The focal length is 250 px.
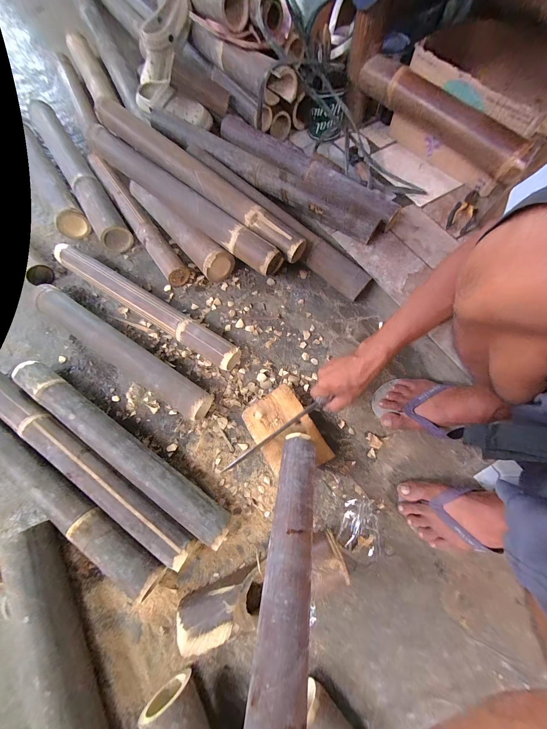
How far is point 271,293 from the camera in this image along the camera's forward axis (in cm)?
63.4

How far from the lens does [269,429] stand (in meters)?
0.49

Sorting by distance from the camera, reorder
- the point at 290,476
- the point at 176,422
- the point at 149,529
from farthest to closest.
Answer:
the point at 176,422
the point at 149,529
the point at 290,476

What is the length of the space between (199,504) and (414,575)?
1.315 feet

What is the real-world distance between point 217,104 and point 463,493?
107.0 centimetres

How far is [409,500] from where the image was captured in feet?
1.50

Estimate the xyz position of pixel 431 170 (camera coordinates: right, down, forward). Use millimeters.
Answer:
(429, -527, 686)

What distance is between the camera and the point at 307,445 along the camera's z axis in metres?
0.43

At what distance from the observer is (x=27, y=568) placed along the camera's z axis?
400 millimetres

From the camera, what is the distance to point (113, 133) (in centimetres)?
62.2

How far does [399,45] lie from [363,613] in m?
1.26

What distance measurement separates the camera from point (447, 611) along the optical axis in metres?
0.43

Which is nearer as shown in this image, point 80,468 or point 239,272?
point 80,468

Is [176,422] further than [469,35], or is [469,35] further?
[469,35]

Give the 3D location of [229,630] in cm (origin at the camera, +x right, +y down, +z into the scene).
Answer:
(-6.8, 41.0, 38.9)

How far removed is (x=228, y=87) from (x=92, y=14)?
73.2 cm

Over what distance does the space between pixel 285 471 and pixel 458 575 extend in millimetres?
364

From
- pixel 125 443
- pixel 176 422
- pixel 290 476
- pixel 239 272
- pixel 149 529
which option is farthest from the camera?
pixel 239 272

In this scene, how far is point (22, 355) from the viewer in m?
0.59

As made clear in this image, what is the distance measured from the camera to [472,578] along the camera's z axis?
434 millimetres

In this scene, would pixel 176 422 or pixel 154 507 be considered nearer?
pixel 154 507

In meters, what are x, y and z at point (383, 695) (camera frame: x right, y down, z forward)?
(0.176, 0.532, 0.407)

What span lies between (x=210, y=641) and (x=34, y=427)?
47.7 centimetres
